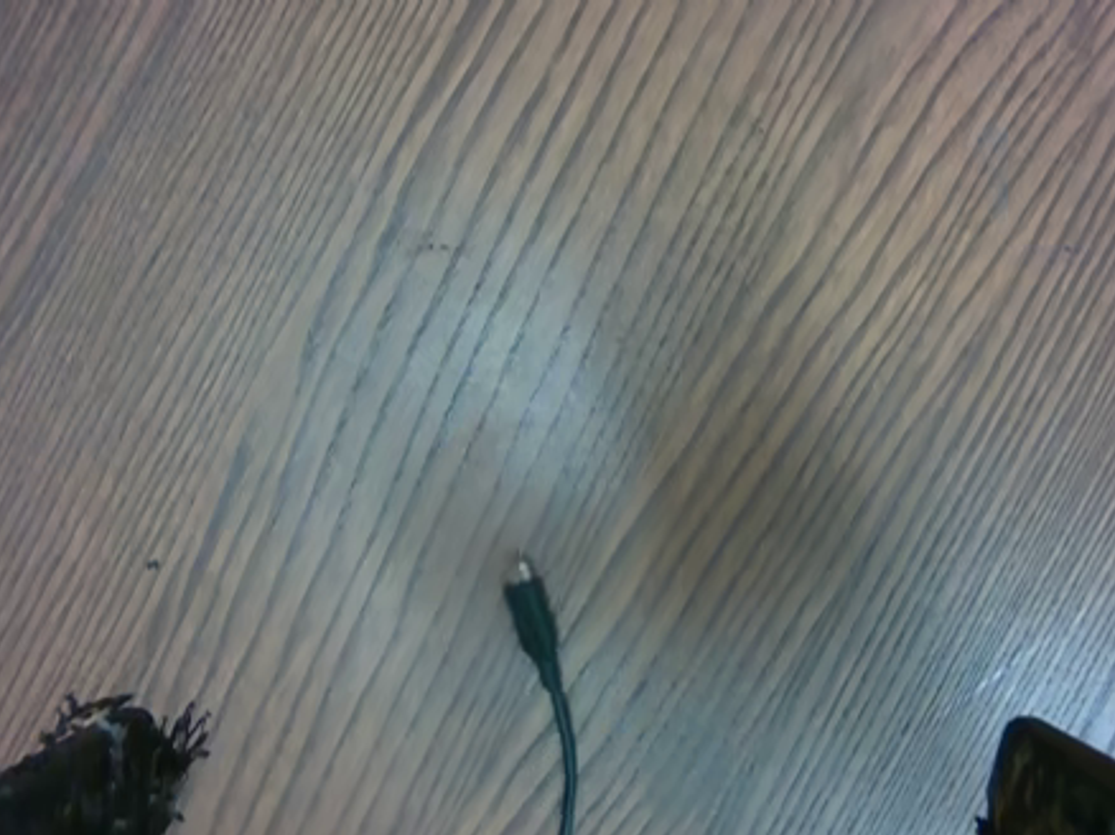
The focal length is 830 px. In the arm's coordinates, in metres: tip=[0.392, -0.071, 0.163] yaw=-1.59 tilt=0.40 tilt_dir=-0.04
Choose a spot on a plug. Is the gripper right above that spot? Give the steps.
Plug: at (528, 604)
Going straight down, the gripper lands at: (591, 546)
Error right in the image ~ -0.021 m
Error up in the image ~ -0.018 m
Image right, in the arm's axes = (cos(yaw), sin(yaw)) = (cos(-1.59), sin(-1.59)) = (-0.019, -1.000)
Image up, in the arm's axes = (-sin(yaw), cos(yaw)) = (1.000, -0.019)
Move = error right * image right + error up * image up = -0.021 * (-0.019, -1.000) + (-0.018) * (1.000, -0.019) = (-0.018, 0.021) m
Target = tip + move = (0.392, -0.071) + (-0.018, 0.021) = (0.374, -0.050) m
Length of the move = sqrt((-0.018)**2 + 0.021**2) = 0.028 m
Lined up (within 0.02 m)? 0.028 >= 0.02, so no
